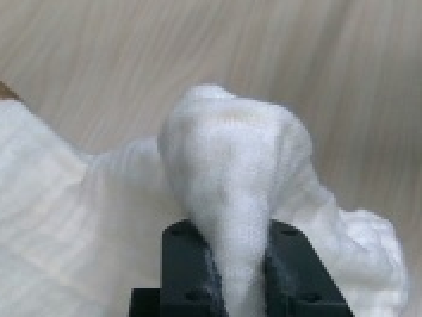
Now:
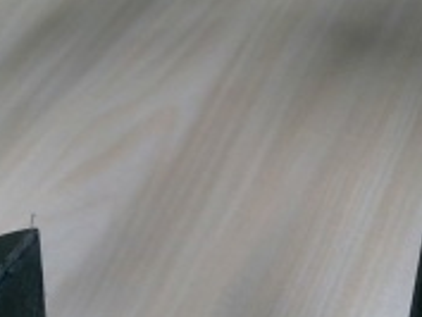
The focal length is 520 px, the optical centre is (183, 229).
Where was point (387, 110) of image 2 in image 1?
[329, 67]
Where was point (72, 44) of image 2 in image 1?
[138, 55]
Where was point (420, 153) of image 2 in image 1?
[351, 87]
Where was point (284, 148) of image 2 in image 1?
[276, 96]
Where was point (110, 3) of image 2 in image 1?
[153, 28]
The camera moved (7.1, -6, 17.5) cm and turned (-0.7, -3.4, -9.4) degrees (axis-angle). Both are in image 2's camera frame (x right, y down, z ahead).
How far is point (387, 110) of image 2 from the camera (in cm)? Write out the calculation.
Same point in image 1: (329, 67)
Lens distortion: small
Without the rotation = (329, 67) rotated by (0.7, 3.4, 9.4) degrees = (389, 86)
Parallax in y = 86 - 110 = -24 px
Pixels from centre = 86 - 229 = -143 px
Depth = (focal length · move down - pixels from centre · move ahead) / parallax = (520 · (-6) - (-143) · 17.5) / (-24) = (-3120 - (-2502.5)) / (-24) = -617.5 / (-24) = 25.7 cm
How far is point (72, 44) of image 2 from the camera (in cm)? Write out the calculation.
Same point in image 1: (138, 55)
Lens distortion: small
Without the rotation = (138, 55) rotated by (0.7, 3.4, 9.4) degrees = (198, 46)
Parallax in x = 198 - 72 = 126 px
Pixels from centre = 198 - 183 = 15 px
Depth = (focal length · move right - pixels from centre · move ahead) / parallax = (520 · 7.1 - 15 · 17.5) / 126 = (3692 - 262.5) / 126 = 3429.5 / 126 = 27.2 cm
